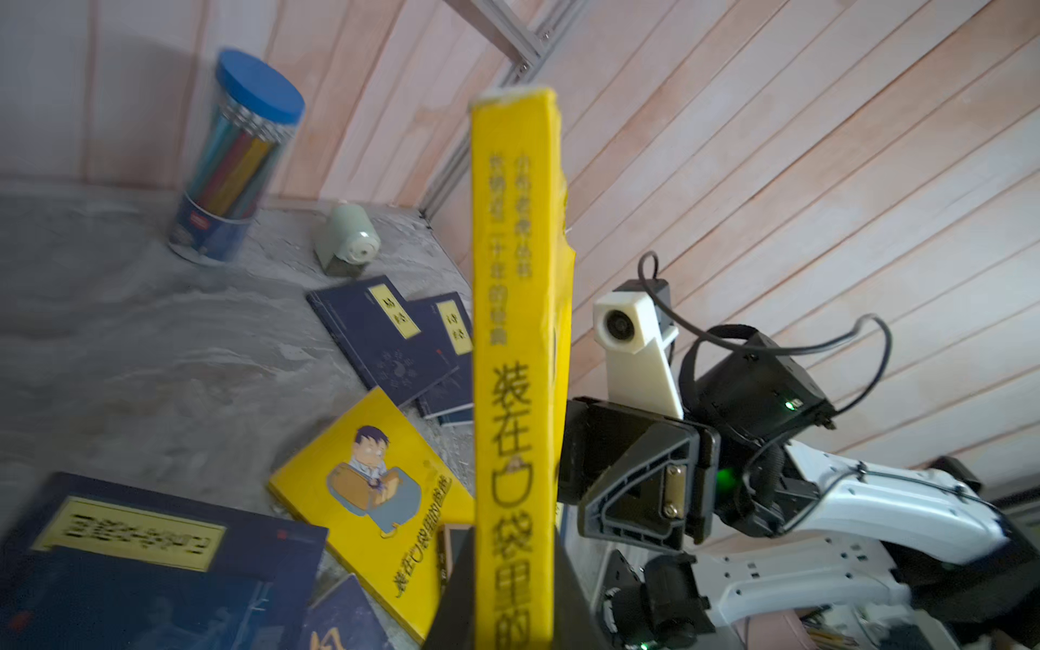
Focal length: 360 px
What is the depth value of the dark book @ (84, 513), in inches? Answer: 9.5 in or so.
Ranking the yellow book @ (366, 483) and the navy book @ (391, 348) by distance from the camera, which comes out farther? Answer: My answer is the navy book.
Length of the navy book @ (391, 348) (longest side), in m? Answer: Best guess, 0.179 m.
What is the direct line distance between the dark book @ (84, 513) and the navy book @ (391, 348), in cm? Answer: Roughly 30.2 cm in a straight line.
